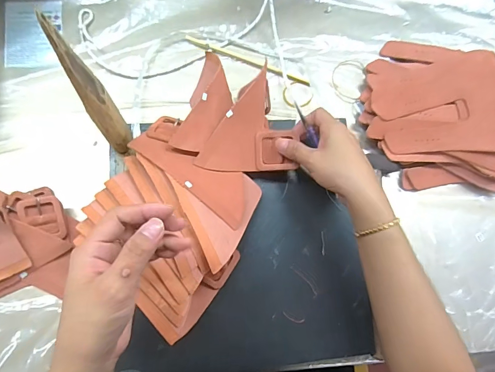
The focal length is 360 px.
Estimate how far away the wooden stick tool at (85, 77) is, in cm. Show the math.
Edges: (37, 11), (128, 153)
Physical size across the line of sight ≈ 15.9 cm
Size in pixels = √((128 - 37)² + (153 - 11)²) = 169 px
Depth = focal length × physical size / size in pixels = 360 × 15.9 / 169 = 33.9 cm
